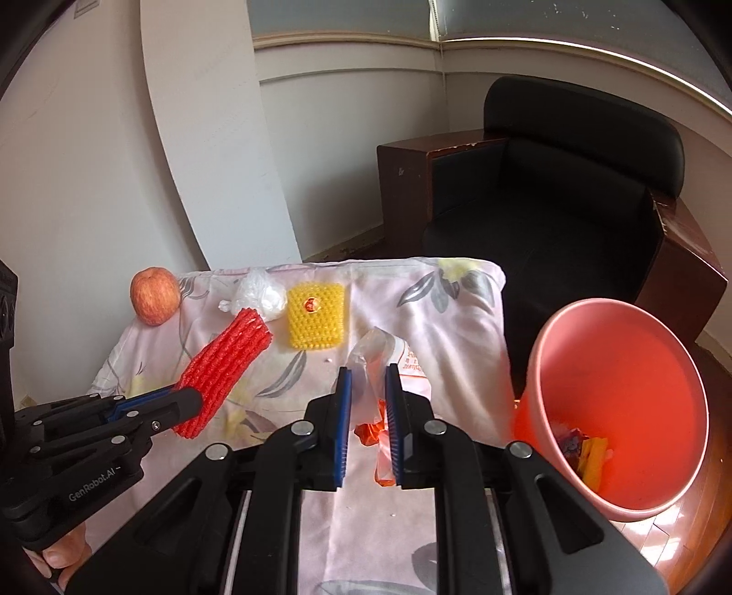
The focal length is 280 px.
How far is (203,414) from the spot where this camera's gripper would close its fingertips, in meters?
0.105

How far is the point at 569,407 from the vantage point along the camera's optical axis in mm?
295

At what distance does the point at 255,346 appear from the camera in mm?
158

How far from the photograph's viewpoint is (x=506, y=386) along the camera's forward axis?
205mm

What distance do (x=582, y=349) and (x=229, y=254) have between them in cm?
80.5

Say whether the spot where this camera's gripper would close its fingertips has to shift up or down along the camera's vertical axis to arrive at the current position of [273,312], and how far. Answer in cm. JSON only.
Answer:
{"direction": "up", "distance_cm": 2.5}

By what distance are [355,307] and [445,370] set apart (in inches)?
4.72

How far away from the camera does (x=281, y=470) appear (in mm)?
60

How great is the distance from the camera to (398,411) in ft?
0.288

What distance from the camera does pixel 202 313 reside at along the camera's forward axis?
12.89 inches

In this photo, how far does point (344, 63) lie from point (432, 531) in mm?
1203

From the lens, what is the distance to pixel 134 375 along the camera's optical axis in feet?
0.834

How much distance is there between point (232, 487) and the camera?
0.196 ft

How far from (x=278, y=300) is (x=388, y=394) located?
21.4 centimetres

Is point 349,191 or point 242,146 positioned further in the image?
point 349,191

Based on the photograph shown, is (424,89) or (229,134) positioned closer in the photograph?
(229,134)

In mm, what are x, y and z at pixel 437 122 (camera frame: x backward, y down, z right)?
(-1193, -913, 359)

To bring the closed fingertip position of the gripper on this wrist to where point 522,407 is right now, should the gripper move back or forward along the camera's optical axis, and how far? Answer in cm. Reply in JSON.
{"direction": "forward", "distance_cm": 5.9}

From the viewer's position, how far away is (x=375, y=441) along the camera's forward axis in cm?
12.7

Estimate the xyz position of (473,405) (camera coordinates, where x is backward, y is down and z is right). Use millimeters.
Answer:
(-194, 79, 81)

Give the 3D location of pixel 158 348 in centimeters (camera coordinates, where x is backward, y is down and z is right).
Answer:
(-29.3, 6.1, -27.4)

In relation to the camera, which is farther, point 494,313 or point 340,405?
point 494,313

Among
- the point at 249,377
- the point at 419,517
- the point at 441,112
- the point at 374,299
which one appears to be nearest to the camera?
the point at 419,517

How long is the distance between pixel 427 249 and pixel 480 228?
148 millimetres

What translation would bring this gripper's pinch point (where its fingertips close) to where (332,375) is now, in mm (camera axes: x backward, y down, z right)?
(-117, 30, -32)

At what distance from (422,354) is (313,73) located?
1.016 m

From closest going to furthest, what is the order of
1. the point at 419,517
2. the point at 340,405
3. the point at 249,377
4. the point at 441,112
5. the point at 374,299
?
the point at 340,405, the point at 419,517, the point at 249,377, the point at 374,299, the point at 441,112
